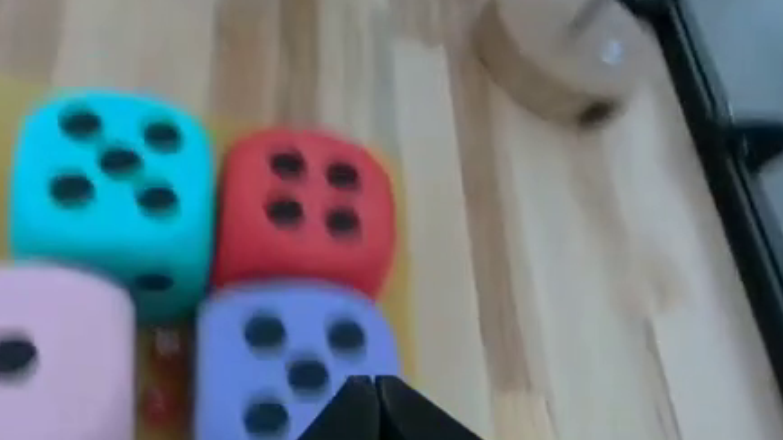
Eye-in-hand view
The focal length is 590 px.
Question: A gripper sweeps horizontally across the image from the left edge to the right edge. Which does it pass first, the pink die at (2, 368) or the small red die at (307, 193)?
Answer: The pink die.

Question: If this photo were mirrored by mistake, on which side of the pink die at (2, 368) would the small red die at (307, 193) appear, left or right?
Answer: Left.

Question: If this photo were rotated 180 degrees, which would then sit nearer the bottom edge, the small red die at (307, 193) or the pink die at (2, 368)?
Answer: The small red die.

